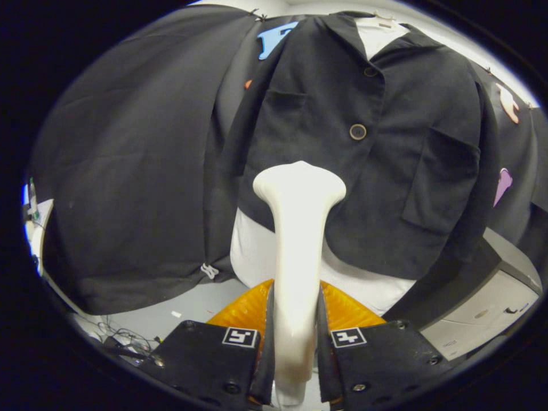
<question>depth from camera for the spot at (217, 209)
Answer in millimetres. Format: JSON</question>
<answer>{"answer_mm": 1074}</answer>
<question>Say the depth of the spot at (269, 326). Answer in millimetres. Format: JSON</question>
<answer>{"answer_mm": 77}</answer>
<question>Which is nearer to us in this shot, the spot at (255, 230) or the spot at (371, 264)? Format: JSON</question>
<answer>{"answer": "spot at (371, 264)"}</answer>
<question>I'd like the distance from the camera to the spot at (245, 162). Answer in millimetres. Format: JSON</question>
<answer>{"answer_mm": 343}</answer>
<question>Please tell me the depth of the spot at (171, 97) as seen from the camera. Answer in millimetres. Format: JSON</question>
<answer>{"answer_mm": 556}</answer>
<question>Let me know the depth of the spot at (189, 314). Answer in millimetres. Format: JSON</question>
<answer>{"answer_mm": 927}</answer>
